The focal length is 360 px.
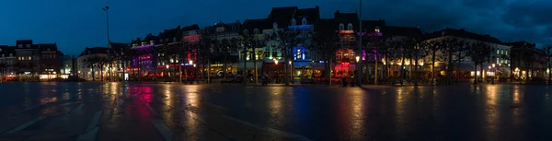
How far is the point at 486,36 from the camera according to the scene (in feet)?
245

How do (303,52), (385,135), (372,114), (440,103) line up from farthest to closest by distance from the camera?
(303,52) > (440,103) > (372,114) > (385,135)

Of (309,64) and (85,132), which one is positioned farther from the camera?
(309,64)

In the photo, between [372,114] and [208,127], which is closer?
[208,127]

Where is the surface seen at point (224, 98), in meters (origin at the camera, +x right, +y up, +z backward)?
(-2.81, -1.52, -19.81)

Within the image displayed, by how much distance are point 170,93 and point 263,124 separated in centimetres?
1627

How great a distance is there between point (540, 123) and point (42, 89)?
37.3m

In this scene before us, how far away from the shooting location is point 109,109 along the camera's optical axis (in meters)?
14.3

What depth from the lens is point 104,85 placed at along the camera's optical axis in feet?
151

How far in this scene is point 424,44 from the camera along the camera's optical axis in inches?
1983

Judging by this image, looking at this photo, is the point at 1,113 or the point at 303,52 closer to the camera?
the point at 1,113

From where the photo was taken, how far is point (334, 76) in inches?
2227

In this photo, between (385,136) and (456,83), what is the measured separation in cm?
4138

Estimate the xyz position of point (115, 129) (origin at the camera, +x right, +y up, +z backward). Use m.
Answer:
(-4.12, -1.51, -9.24)

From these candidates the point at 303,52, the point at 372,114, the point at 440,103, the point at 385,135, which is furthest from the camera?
the point at 303,52

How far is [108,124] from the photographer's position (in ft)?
33.0

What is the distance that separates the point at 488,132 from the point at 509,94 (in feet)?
57.3

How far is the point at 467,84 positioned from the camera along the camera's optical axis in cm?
4350

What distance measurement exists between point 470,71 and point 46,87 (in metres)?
67.6

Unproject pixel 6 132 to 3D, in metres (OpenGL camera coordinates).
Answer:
(-6.87, -1.57, -9.20)

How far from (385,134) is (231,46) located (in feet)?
145

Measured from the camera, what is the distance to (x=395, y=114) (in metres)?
11.9

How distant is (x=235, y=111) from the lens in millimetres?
13023
